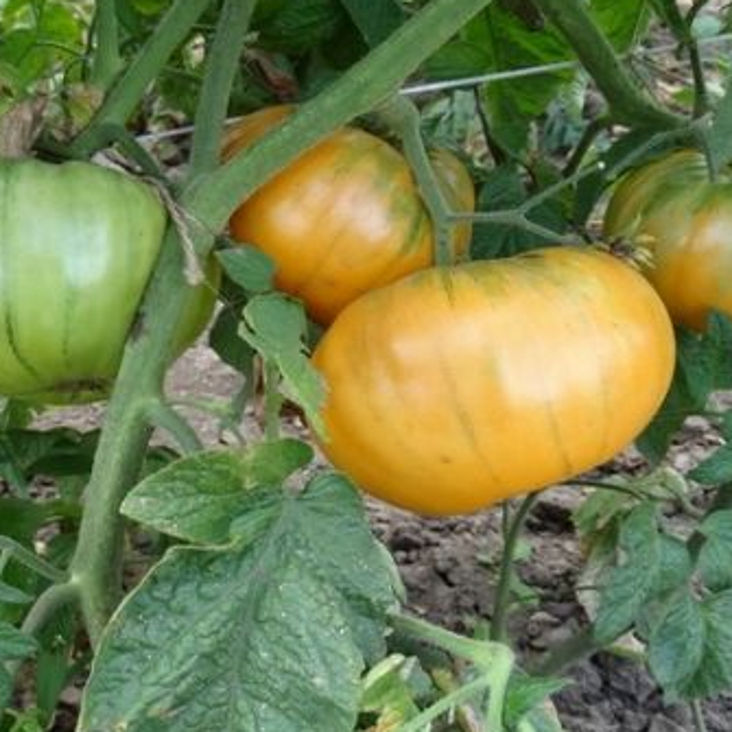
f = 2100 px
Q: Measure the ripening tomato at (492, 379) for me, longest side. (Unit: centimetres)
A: About 11.2 cm
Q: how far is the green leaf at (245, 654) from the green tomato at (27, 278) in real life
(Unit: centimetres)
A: About 13.4 cm
